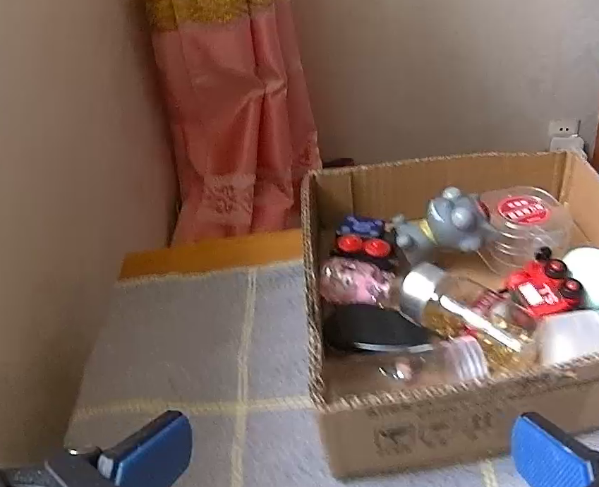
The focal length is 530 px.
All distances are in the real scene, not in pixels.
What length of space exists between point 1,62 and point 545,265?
0.484 meters

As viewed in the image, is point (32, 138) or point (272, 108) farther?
point (272, 108)

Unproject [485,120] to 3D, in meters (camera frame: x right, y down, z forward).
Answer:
(0.436, -0.301, 1.177)

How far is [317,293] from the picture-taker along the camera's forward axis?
357 mm

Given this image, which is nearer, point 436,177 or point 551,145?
point 436,177

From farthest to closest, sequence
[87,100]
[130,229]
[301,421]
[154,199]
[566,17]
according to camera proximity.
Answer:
[566,17] > [154,199] > [130,229] > [87,100] > [301,421]

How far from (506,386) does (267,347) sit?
19.3 cm

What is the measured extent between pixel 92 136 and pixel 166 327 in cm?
30.7

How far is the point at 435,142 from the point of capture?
1212mm

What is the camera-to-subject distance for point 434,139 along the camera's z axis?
1.206 metres

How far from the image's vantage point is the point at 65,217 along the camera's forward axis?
51.8 cm

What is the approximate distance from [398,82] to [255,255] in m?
0.789

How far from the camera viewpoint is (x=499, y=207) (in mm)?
409

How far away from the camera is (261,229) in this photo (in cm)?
85.7

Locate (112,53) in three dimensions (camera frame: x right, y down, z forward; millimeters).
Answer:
(-262, -266, 667)

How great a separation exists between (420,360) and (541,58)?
1.036 metres

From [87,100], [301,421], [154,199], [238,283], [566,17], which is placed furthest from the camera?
[566,17]

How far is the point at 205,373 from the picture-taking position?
37.4 centimetres

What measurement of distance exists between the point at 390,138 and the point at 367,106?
3.81 inches

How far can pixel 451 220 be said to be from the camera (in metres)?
0.378

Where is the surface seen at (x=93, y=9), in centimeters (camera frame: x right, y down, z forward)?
(-27.0, -30.5, 59.7)

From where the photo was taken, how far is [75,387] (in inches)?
19.18

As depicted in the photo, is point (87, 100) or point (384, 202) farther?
point (87, 100)
